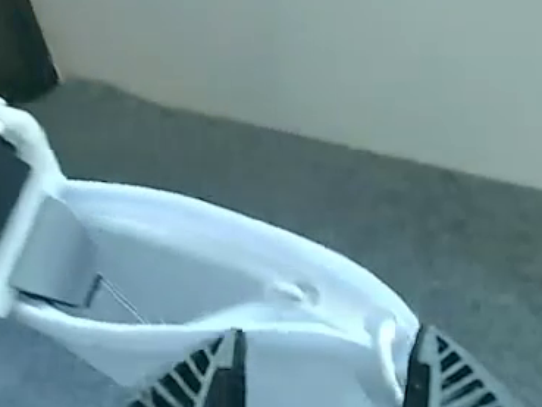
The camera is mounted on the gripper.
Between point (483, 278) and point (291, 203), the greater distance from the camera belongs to point (291, 203).
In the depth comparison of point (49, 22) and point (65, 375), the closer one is point (65, 375).
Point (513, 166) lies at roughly 483 mm from the camera.
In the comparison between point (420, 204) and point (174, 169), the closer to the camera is point (420, 204).
